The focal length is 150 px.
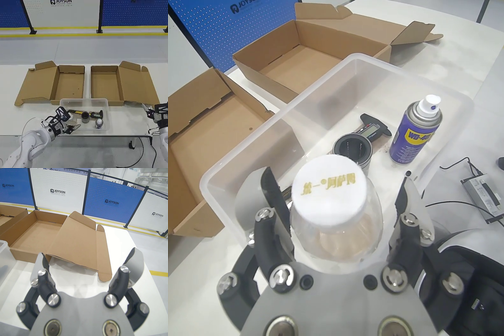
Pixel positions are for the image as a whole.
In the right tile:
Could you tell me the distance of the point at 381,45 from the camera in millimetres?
319

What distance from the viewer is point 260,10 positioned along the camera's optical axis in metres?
1.796

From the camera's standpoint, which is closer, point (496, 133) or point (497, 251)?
point (497, 251)

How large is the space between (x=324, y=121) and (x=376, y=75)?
0.113m

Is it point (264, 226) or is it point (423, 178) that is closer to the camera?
point (264, 226)

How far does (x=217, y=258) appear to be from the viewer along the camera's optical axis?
0.719 feet

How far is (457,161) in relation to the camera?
0.984m

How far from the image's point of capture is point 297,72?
41.0 centimetres

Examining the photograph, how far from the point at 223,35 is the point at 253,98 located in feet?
7.508

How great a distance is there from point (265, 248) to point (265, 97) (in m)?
0.398

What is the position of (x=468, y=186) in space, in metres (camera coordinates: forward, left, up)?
(0.875, -0.798, -0.106)

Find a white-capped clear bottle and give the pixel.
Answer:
(335,235)

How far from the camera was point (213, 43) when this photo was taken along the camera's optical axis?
1.661 m

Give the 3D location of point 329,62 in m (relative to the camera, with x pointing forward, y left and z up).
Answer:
(0.414, 0.016, 0.286)

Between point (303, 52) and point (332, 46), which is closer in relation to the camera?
point (332, 46)

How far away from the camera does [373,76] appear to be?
0.250m

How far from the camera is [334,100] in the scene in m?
0.262

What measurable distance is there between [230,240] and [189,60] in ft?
7.750
